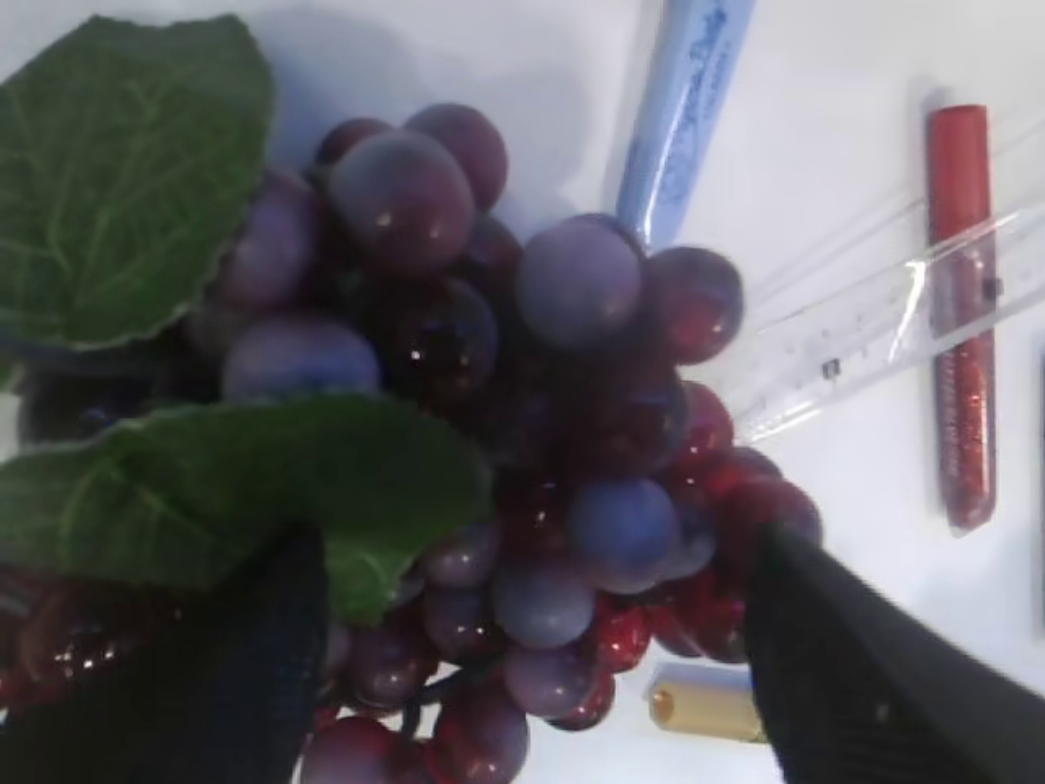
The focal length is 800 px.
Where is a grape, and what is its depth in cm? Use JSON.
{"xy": [462, 129], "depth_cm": 12.5}
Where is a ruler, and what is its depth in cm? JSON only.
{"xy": [866, 334], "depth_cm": 21.0}
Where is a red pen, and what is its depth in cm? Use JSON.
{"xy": [959, 151], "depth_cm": 19.7}
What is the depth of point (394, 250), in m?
0.100
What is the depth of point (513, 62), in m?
0.153
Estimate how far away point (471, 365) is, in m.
0.109
